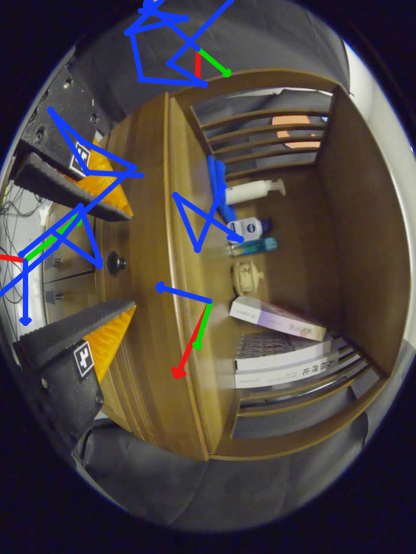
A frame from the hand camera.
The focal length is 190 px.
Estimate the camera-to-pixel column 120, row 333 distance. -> 11.5 cm
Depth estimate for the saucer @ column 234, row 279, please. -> 43.7 cm
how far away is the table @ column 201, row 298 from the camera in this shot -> 21.9 cm
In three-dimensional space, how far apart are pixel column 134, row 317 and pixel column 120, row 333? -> 6.9 cm
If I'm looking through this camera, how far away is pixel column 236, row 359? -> 35.6 cm
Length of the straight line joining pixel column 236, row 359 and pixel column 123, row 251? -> 31.0 cm
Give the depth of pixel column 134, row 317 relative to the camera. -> 18.2 cm
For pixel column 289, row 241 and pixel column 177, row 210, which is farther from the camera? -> pixel column 289, row 241
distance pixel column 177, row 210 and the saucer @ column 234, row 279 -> 28.8 cm
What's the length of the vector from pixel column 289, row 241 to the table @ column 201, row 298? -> 37.8 cm
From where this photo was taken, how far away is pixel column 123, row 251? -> 18.4 cm
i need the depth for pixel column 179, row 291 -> 17.6 cm
